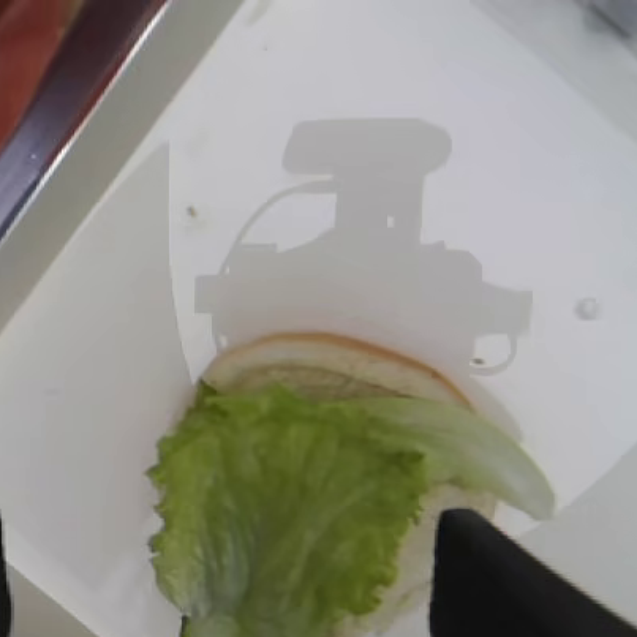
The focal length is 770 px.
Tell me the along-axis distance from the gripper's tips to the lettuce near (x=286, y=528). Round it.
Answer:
0.06m forward.
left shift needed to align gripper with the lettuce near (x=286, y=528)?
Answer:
No
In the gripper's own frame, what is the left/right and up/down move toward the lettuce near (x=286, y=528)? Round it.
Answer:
0.02m right, 0.03m down.
